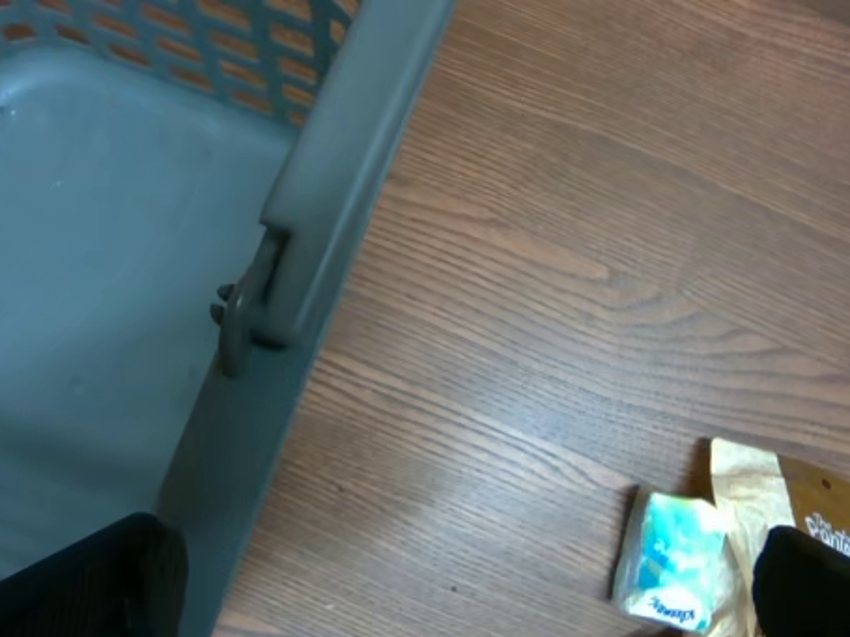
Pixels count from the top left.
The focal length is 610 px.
Do we move right or left to line up with the grey basket at pixel x=94, y=129?
Answer: left
wrist cam: the grey basket at pixel x=94, y=129 above or below the jaws' center line, how far
Answer: 1.1 inches up
Left or right of the gripper: the teal packet at pixel x=671, y=568?
Answer: right
Estimate the distance from the camera to the teal packet at pixel x=671, y=568.
Answer: 13.8 inches
how much further forward from the fingertips to the grey basket at pixel x=94, y=129
Answer: 11.6 inches
